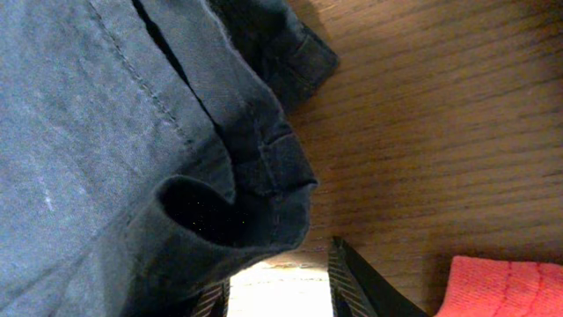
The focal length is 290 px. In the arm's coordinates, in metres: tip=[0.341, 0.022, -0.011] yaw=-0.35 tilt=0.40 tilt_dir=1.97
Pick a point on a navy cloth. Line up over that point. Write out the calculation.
Navy cloth: at (124, 162)
Going straight down, the gripper lands at: (282, 254)
Error right in the image ≈ -0.065 m
Error up in the image ≈ 0.029 m
Image right, in the arm's axes = (cos(yaw), sin(yaw)) = (cos(-0.35), sin(-0.35)) = (0.939, -0.343)
Image up, in the arm's axes = (-sin(yaw), cos(yaw)) = (0.343, 0.939)
Move = error right × image right + error up × image up = -0.065 × (0.939, -0.343) + 0.029 × (0.343, 0.939) = (-0.051, 0.050) m
Goal = tip + move = (0.341, 0.022) + (-0.051, 0.050) = (0.290, 0.072) m
Length of the move = √((-0.051)² + 0.050²) = 0.071 m
Lined up to begin with (within 0.02 m)? 0.071 ≥ 0.02, so no
